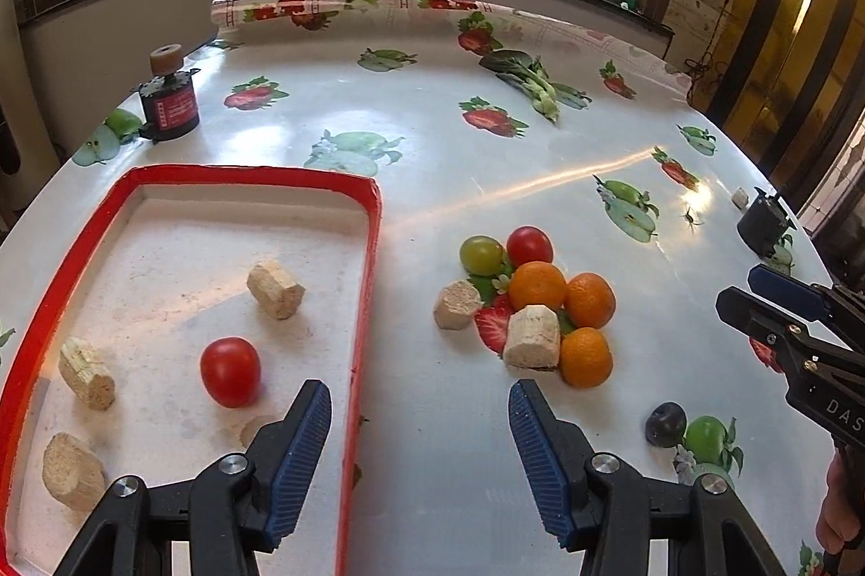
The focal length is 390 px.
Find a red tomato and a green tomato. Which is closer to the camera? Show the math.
Red tomato: pixel (228, 364), depth ≈ 16.4 cm
Green tomato: pixel (482, 252), depth ≈ 24.4 cm
Depths: 16.4 < 24.4
Closer to the camera: red tomato
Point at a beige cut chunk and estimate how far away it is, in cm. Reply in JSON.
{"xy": [88, 367], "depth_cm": 14.5}
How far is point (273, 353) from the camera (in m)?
0.20
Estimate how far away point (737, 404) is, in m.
0.22
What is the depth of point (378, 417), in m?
0.19
